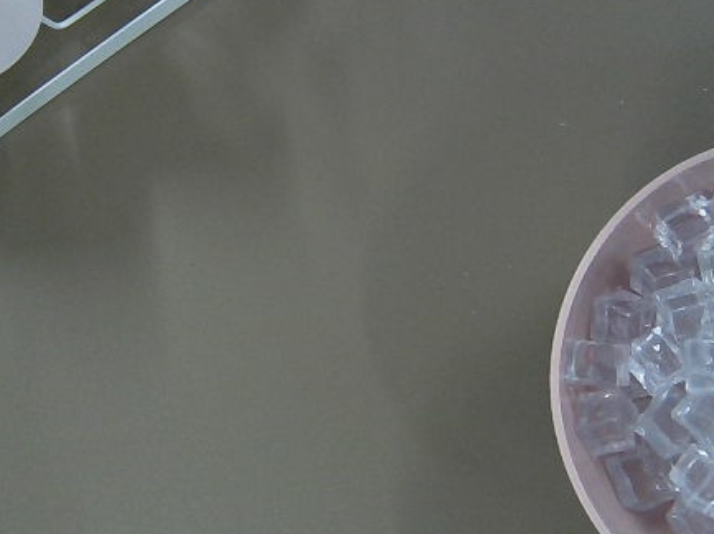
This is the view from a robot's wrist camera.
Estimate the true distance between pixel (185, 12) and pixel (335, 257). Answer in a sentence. From pixel (185, 12) to pixel (335, 257) it is 0.164 meters.
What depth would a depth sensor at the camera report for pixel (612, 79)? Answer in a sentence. Relative to the camera, pixel (612, 79) sits at a depth of 0.404 meters.
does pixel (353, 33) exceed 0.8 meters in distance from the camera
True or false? False.
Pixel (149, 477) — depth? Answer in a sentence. Pixel (149, 477) sits 0.417 meters from the camera.
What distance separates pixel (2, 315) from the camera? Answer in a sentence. The distance from the camera to pixel (2, 315) is 0.433 meters.
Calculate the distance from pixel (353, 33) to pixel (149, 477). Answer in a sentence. As the crow flies, pixel (353, 33) to pixel (149, 477) is 0.266 meters.
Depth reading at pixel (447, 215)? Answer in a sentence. The camera sees pixel (447, 215) at a depth of 0.409 meters.
